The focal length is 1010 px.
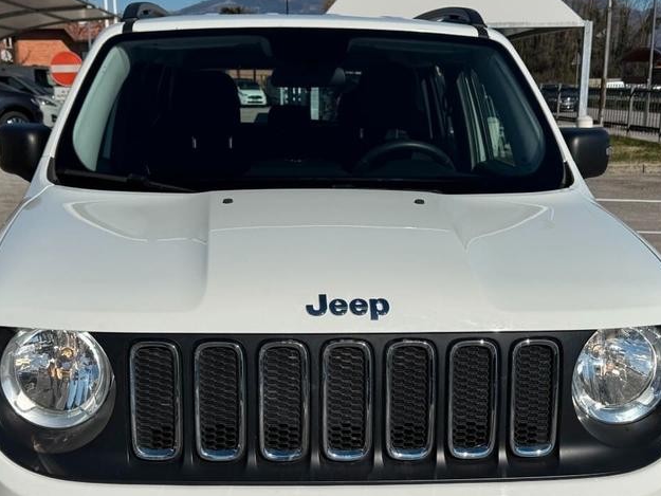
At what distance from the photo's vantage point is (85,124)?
11.5 feet

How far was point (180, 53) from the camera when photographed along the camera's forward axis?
3745 mm

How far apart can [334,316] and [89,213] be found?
1017 mm

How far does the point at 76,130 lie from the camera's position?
348 cm

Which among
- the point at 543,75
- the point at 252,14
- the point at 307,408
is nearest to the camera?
the point at 307,408

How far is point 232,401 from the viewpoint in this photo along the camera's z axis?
6.95ft

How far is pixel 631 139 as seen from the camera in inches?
965

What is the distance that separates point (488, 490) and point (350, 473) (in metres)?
0.29

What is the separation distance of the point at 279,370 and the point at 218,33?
1.99 meters

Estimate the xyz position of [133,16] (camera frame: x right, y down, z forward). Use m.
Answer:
(-0.76, -0.89, 4.01)

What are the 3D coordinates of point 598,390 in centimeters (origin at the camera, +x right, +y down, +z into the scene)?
(60, 32, 226)

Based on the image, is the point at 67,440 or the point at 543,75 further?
the point at 543,75

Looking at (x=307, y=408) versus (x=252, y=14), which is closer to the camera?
(x=307, y=408)

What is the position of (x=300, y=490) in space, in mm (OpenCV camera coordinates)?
(-62, 505, 2078)

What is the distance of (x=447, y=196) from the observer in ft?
10.1

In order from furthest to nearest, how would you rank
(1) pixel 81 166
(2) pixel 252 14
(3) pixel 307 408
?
(2) pixel 252 14 > (1) pixel 81 166 > (3) pixel 307 408

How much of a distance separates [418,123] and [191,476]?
71.9 inches

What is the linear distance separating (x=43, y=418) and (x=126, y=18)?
2.18 m

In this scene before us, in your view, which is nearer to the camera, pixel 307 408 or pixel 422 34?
pixel 307 408

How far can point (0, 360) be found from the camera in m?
2.18

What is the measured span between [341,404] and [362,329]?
17 centimetres

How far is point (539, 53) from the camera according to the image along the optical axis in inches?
1979

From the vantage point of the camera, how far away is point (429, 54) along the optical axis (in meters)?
3.83
